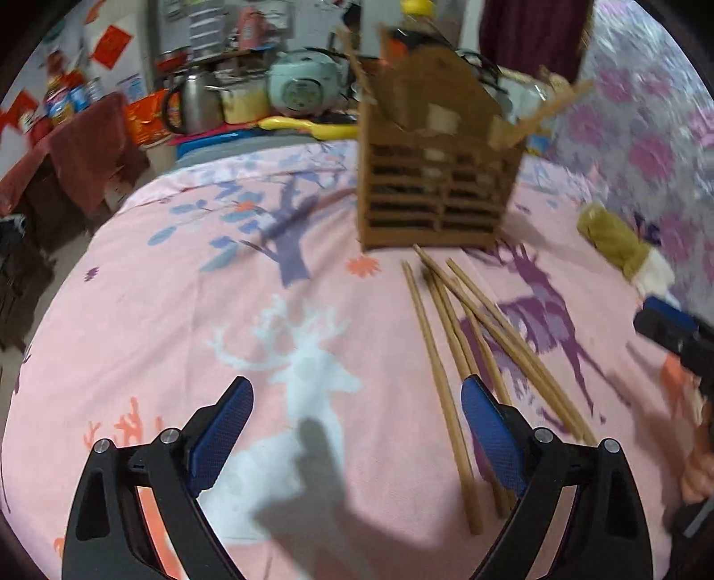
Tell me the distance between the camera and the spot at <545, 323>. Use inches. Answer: 7.9
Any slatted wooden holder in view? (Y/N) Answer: Y
